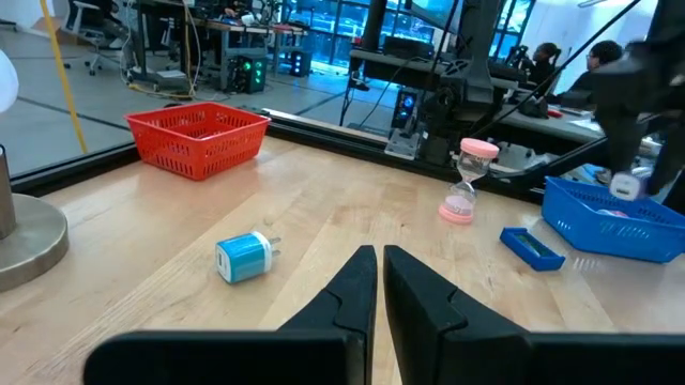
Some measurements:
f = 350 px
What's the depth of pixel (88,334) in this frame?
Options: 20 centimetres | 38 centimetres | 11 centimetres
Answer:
20 centimetres
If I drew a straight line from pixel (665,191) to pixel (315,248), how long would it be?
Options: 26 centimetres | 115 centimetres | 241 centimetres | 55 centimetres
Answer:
55 centimetres
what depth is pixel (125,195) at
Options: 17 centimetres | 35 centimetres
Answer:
35 centimetres
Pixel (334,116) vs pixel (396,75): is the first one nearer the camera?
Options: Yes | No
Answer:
No
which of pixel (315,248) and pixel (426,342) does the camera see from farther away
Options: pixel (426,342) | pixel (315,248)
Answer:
pixel (315,248)
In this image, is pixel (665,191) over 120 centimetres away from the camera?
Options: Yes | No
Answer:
No
